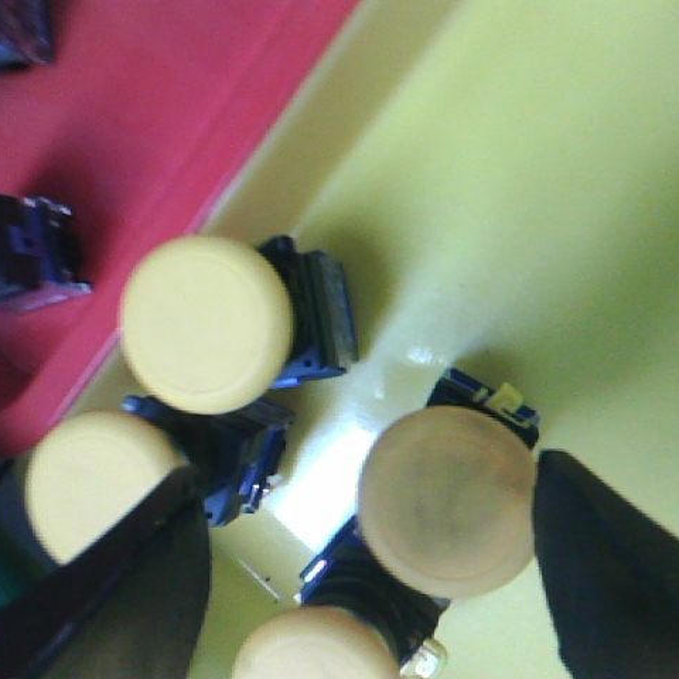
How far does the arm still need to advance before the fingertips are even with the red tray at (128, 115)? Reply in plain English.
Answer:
About 144 mm along the axis.
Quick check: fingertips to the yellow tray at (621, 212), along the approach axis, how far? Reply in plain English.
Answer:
Close to 98 mm.
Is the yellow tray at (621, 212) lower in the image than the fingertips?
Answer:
No.
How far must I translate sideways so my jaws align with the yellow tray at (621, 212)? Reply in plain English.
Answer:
72 mm right or so.
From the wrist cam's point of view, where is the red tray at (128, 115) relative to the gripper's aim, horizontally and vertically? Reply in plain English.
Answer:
Correction is 80 mm left and 55 mm up.
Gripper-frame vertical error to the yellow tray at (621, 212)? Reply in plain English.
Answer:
Move the gripper 31 mm up.
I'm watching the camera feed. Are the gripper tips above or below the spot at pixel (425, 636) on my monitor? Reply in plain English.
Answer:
The gripper tips appear above the spot at pixel (425, 636) in the picture.
